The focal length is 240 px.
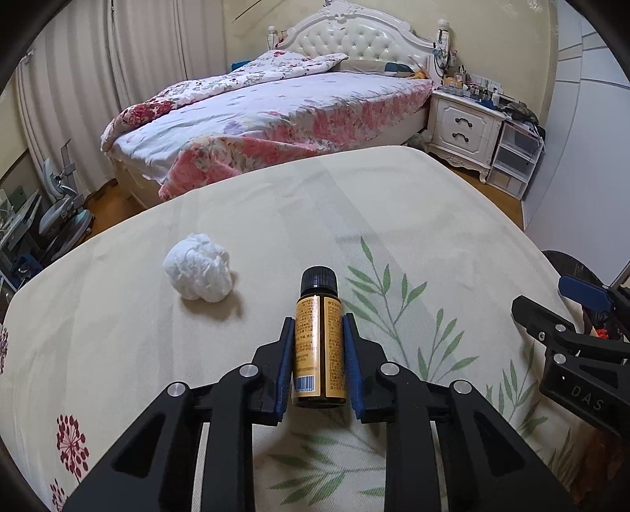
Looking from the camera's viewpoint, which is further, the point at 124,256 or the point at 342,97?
the point at 342,97

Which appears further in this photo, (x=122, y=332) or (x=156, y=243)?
(x=156, y=243)

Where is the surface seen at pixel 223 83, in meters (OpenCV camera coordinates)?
(-0.494, -0.948, 0.929)

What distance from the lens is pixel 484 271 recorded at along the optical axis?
0.15 m

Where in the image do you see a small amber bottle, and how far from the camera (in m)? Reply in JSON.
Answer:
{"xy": [320, 347], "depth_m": 0.095}

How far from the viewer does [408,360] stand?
0.12 meters

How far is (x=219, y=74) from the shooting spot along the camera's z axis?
2.08 meters

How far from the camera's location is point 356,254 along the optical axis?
0.17 meters

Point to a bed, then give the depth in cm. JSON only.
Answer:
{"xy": [276, 110], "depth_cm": 50.8}

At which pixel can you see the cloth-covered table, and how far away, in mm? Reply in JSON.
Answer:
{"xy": [433, 205], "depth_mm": 201}

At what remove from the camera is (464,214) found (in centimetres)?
19.1

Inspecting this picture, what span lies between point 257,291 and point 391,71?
5.922ft

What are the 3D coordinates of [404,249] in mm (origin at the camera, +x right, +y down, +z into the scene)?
(63, -11, 168)

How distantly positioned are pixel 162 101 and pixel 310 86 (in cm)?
68.5

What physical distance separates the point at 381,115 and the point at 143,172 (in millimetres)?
910

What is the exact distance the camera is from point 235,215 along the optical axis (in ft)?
0.67

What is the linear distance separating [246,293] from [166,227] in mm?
129

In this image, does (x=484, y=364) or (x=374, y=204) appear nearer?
(x=484, y=364)

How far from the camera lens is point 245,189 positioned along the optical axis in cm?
23.1

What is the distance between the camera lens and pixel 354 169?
245 millimetres

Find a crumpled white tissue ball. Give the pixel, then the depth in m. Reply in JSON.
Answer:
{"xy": [199, 273], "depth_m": 0.126}
